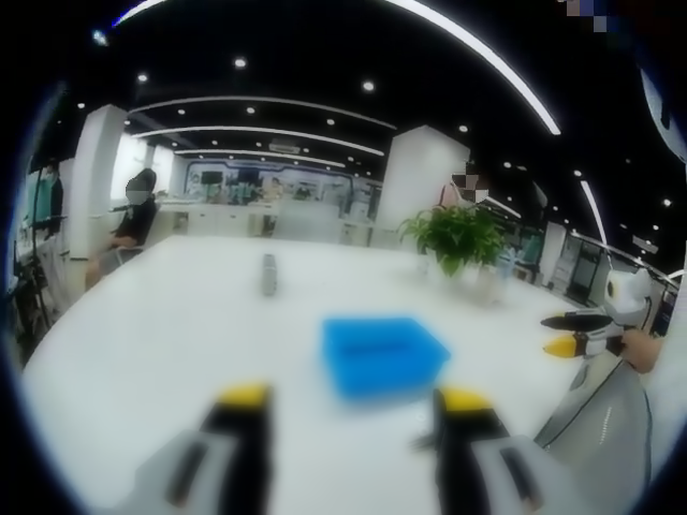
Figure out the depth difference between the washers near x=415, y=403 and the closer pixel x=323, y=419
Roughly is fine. I'd say 4 cm.
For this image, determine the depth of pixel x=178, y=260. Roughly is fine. 56 cm.
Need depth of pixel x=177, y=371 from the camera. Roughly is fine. 21 cm.
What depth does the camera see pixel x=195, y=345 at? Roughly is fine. I'd say 27 cm.
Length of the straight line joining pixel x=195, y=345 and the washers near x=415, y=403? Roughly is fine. 33 cm
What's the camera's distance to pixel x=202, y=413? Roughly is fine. It's about 18 cm away.
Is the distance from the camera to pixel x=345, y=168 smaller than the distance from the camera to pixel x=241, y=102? no
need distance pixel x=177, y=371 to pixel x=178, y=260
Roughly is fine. They're about 51 cm apart.
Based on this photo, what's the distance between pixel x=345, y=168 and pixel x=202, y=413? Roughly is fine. Roughly 535 cm in a straight line.
